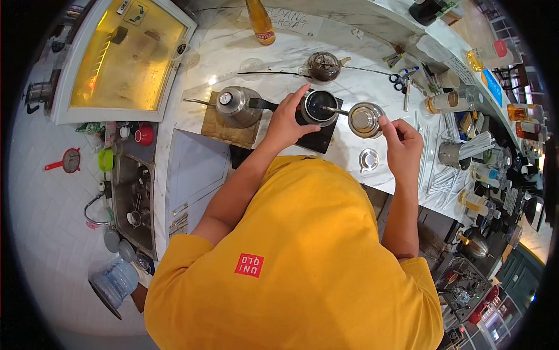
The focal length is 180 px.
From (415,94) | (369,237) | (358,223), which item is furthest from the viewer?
(415,94)

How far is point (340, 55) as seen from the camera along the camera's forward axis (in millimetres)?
468

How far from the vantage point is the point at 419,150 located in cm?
24.0

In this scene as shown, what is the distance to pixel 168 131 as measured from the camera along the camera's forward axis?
0.589m

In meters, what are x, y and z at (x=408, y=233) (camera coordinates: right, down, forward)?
(0.252, 0.103, 0.284)

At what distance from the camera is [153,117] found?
1.676 ft

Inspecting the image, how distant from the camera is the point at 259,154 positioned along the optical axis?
0.392m

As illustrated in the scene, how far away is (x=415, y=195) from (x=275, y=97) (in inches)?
18.99

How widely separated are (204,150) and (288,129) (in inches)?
29.20

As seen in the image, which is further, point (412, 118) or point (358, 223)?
point (412, 118)

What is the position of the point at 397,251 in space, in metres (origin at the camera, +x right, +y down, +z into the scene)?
(0.239, 0.146, 0.298)

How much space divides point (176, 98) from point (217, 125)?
9.30 inches

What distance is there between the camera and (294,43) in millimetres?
481

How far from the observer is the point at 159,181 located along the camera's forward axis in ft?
2.110

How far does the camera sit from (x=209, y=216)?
0.374 meters

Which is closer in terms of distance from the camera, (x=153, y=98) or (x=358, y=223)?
(x=358, y=223)

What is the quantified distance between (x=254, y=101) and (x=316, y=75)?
0.705ft

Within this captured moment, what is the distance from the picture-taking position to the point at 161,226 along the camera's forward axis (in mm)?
695

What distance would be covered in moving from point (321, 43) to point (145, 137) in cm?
76.1

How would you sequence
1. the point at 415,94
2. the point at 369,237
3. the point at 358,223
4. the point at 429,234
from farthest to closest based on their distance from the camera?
the point at 429,234, the point at 415,94, the point at 358,223, the point at 369,237

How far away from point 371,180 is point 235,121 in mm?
483

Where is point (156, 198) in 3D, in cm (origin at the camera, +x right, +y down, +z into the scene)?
(-57.6, 7.9, 66.7)

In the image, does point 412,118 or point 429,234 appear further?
point 429,234
